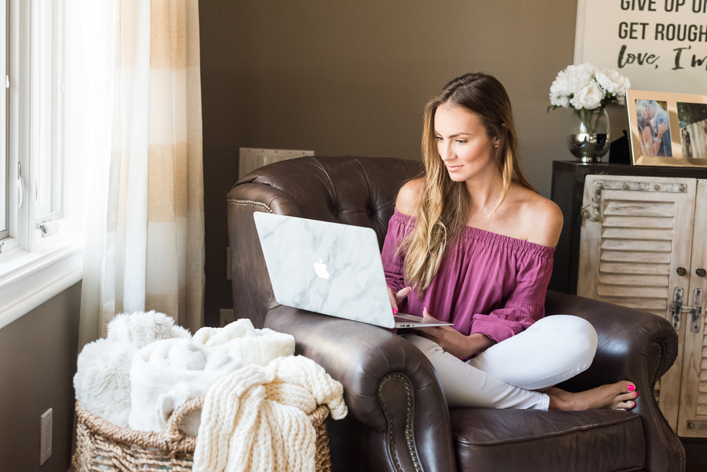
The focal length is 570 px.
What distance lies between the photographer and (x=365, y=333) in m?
1.14

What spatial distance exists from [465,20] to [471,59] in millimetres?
150

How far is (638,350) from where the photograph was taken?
4.44ft

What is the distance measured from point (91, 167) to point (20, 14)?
369mm

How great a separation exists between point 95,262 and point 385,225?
0.83 m

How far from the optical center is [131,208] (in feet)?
4.78

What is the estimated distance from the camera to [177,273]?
5.23 feet

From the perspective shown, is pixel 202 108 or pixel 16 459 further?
pixel 202 108

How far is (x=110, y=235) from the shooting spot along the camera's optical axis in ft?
4.72

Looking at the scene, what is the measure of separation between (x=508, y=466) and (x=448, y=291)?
530 millimetres

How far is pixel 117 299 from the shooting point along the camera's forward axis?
149 cm

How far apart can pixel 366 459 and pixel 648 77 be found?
192cm

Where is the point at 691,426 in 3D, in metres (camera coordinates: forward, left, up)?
(1.97, -1.16, -0.65)

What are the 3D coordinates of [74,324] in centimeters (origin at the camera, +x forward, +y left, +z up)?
(150, 73, -23)

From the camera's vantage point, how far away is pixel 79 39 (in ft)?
5.06

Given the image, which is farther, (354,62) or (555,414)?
(354,62)

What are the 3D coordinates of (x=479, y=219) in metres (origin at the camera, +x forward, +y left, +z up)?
(1.59, -0.35, 0.05)

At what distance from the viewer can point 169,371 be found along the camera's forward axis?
39.4 inches

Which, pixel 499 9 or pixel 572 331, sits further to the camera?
pixel 499 9

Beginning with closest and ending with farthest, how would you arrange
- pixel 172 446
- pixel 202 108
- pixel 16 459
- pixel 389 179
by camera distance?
1. pixel 172 446
2. pixel 16 459
3. pixel 389 179
4. pixel 202 108

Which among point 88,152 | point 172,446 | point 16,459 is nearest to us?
point 172,446

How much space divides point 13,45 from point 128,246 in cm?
52

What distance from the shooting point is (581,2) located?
7.40ft
